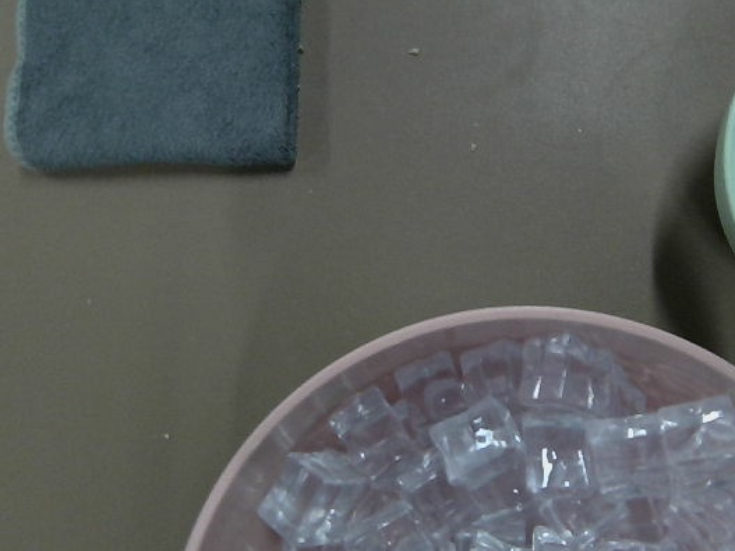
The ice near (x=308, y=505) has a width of 1 inch.
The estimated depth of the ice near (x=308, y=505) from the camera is 8 inches.
